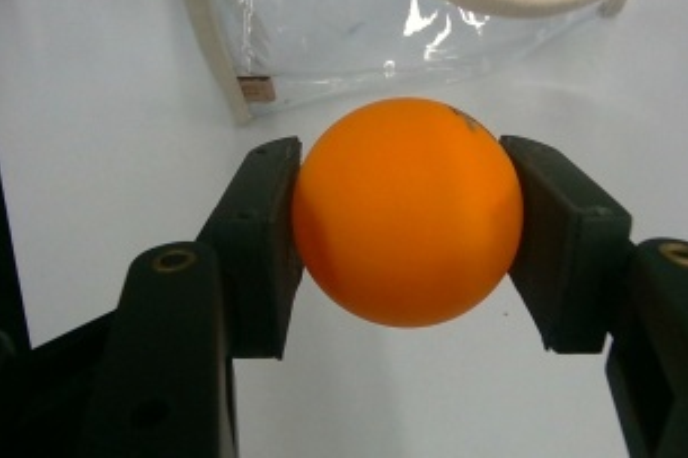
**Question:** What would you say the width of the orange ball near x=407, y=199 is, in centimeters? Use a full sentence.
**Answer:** The real-world width of the orange ball near x=407, y=199 is close to 4.2 centimeters.

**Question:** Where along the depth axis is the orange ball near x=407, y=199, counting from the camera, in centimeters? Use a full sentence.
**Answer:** The distance between the lens and the orange ball near x=407, y=199 is 8.4 centimeters.

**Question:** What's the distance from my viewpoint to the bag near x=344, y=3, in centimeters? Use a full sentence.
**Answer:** In this image, the depth of the bag near x=344, y=3 is roughly 31.5 centimeters.

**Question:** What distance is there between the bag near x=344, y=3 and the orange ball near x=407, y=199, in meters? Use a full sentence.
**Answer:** The straight-line distance between the bag near x=344, y=3 and the orange ball near x=407, y=199 is 0.261 meters.

